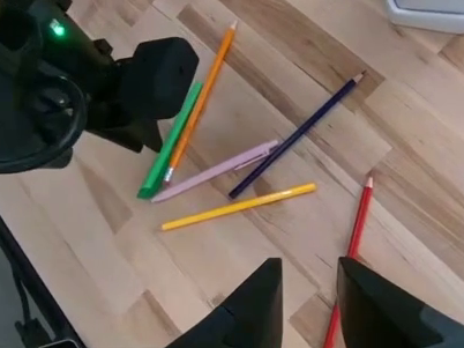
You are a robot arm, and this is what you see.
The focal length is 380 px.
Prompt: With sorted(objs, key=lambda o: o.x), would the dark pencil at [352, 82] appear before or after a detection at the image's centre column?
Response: after

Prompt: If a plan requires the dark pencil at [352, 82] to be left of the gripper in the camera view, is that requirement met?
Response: no

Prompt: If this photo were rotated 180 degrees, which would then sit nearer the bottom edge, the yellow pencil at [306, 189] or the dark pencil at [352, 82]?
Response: the dark pencil

